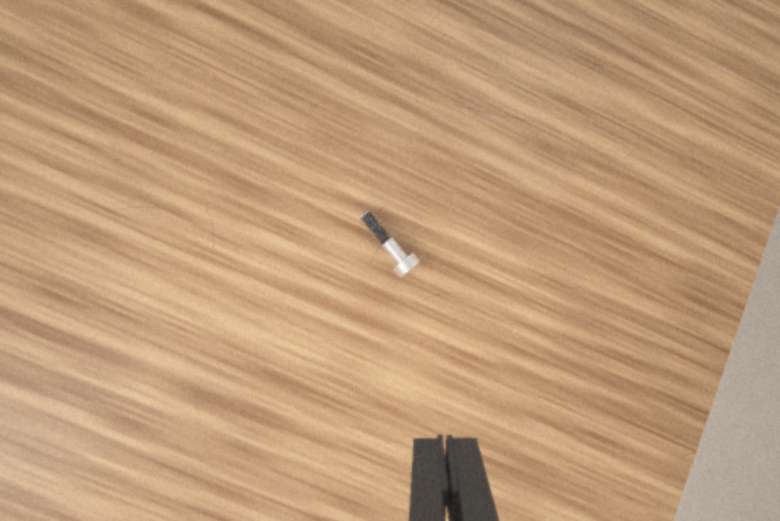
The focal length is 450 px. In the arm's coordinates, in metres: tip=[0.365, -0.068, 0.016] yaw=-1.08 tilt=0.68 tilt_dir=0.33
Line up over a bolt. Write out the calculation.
Bolt: pixel (390, 245)
Where the gripper would land if it went straight down: (400, 394)
Gap right in the picture ≈ -0.005 m
Gap up in the picture ≈ 0.064 m
Picture right, in the arm's axes = (cos(yaw), sin(yaw)) = (cos(-1.08), sin(-1.08)) = (0.471, -0.882)
Picture up, in the arm's axes = (-sin(yaw), cos(yaw)) = (0.882, 0.471)
Move = gap right × picture right + gap up × picture up = -0.005 × (0.471, -0.882) + 0.064 × (0.882, 0.471) = (0.054, 0.035) m
Goal = tip + move = (0.365, -0.068) + (0.054, 0.035) = (0.419, -0.033) m
Length of the move = √(0.054² + 0.035²) = 0.064 m
Lined up to begin with (within 0.02 m)? 0.064 ≥ 0.02, so no
